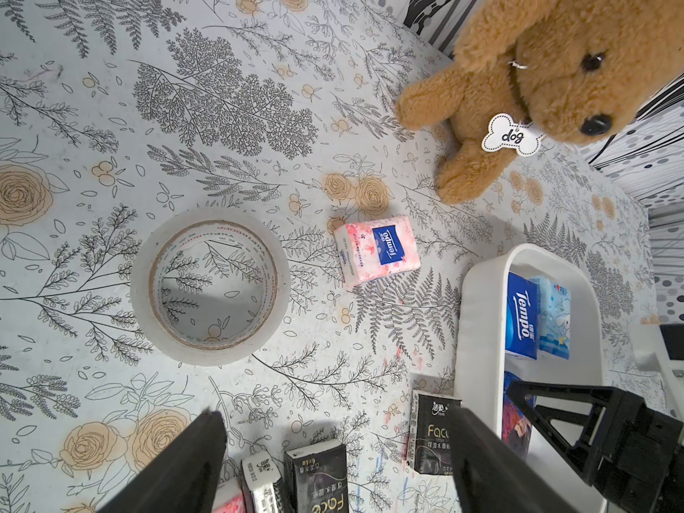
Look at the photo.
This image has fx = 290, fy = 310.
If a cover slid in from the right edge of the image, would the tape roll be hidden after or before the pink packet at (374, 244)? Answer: after
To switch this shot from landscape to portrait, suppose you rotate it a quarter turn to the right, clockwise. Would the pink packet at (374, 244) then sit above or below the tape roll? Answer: below
